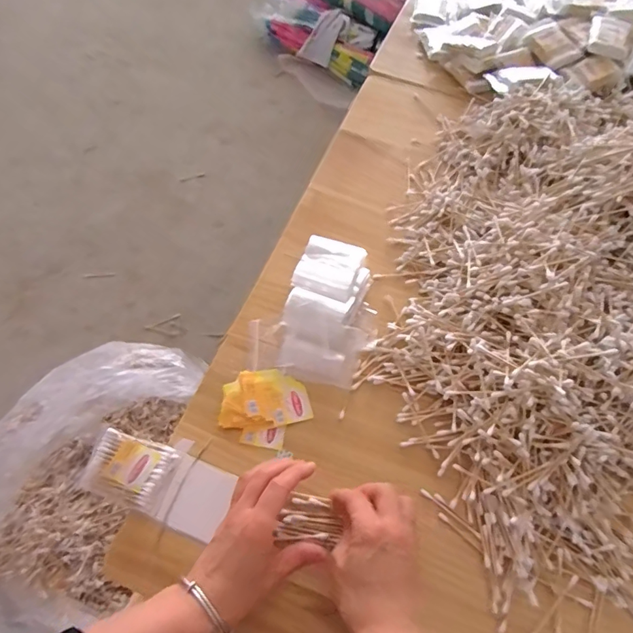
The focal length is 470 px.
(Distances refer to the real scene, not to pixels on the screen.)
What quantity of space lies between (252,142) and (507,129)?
37.47 inches

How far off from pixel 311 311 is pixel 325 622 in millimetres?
281

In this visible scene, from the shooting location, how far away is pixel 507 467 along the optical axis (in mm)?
436

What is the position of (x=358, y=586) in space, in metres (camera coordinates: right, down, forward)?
(0.031, 0.200, 0.349)

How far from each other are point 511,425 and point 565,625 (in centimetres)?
16.3

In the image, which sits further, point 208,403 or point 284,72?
point 284,72

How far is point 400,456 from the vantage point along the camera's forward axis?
456mm

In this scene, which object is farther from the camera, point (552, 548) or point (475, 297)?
point (475, 297)

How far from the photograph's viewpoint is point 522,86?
636 mm

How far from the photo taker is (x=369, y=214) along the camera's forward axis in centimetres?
60.0

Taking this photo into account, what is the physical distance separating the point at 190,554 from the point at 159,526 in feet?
0.128

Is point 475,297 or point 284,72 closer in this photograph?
point 475,297

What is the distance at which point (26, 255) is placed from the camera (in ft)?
3.772

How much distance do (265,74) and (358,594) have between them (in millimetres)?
1565

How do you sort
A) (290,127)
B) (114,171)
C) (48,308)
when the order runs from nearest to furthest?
(48,308) < (114,171) < (290,127)

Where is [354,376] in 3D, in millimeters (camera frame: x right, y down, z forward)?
(40, 62, 491)

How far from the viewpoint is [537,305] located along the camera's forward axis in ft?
1.581

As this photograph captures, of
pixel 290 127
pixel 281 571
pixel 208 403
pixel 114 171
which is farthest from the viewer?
pixel 290 127

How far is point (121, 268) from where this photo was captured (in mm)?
1148

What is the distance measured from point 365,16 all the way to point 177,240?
0.901 metres

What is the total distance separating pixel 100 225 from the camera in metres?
1.174

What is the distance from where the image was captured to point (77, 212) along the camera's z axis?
117.7 centimetres

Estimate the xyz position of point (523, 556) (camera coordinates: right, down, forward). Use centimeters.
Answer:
(17.9, 20.8, 40.8)
